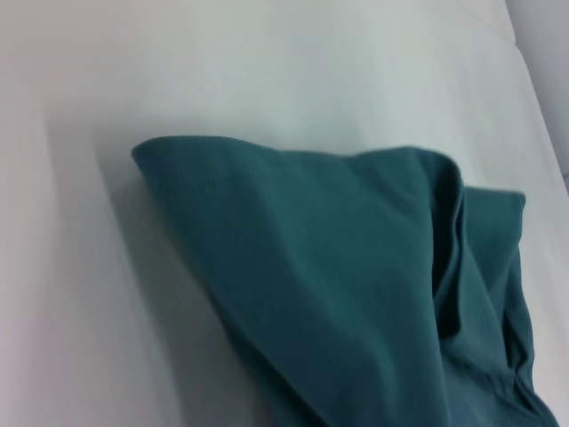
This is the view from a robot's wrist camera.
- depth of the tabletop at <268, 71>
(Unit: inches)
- approximately 12.1 in
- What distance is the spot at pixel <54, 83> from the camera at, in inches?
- approximately 8.0 in
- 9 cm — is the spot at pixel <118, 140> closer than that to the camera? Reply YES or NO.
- NO
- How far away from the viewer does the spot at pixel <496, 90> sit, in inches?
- approximately 25.5 in
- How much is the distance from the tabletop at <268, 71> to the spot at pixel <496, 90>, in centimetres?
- approximately 43.5 cm
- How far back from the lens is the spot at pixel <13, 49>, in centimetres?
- approximately 19.5 cm
